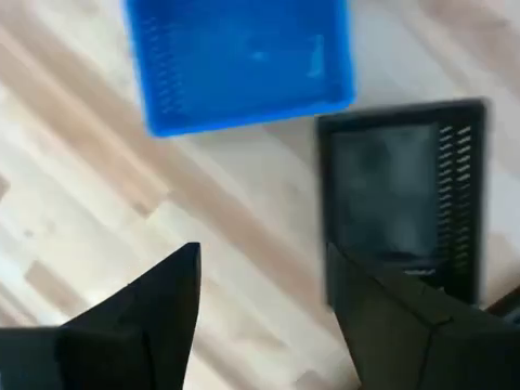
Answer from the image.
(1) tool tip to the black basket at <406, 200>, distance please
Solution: About 0.225 m
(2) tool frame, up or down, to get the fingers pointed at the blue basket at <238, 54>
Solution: Up
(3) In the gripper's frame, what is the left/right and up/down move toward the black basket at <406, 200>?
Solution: Right by 0.134 m, down by 0.050 m
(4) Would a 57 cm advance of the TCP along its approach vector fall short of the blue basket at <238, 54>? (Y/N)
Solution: N
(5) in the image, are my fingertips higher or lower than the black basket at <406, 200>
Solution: Lower
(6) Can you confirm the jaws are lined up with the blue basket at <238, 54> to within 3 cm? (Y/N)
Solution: N
